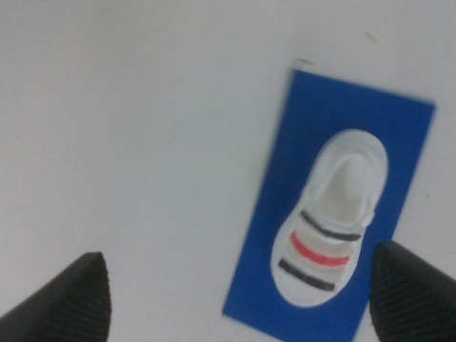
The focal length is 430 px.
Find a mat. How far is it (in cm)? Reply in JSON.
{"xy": [262, 256], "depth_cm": 32.9}
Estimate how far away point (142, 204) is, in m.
0.360
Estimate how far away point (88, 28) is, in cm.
37.3
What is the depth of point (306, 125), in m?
0.320
